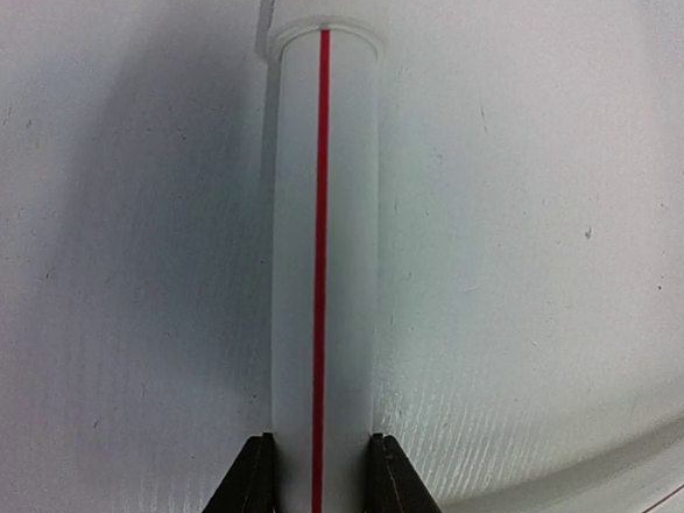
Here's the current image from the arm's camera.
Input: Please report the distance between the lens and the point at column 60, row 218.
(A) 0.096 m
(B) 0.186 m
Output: A
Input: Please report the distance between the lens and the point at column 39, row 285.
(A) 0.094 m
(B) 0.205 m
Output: A
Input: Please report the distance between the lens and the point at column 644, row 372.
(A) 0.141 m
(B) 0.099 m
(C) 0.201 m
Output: A
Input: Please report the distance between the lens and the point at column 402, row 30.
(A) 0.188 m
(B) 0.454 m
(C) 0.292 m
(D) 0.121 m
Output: D
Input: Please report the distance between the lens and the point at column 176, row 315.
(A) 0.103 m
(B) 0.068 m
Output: A
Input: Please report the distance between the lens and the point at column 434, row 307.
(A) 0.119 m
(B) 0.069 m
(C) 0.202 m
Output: A
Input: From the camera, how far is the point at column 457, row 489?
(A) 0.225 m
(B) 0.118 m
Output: B
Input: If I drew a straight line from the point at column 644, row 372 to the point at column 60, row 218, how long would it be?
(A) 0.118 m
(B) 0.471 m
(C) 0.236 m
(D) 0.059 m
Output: C
